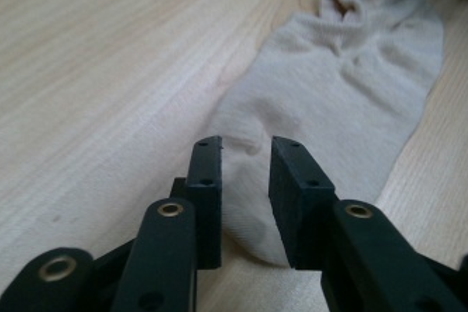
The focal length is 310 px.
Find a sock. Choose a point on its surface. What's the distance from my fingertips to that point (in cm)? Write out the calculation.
Where the fingertips would meet: at (242, 165), depth ≈ 11.4 cm
Sock: at (330, 90), depth ≈ 14.6 cm
Forward = object depth - fingertip depth = 14.6 - 11.4 = 3.2 cm
Right of the fingertips ≈ 4.5 cm
Down from the fingertips ≈ -3.4 cm
Straight-line distance = √(forward² + right² + down²) = √(3.2² + 4.5² + (-3.4)²) = 6.5 cm
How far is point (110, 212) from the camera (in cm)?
11.4
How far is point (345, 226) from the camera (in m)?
0.063
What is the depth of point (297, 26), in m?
0.156
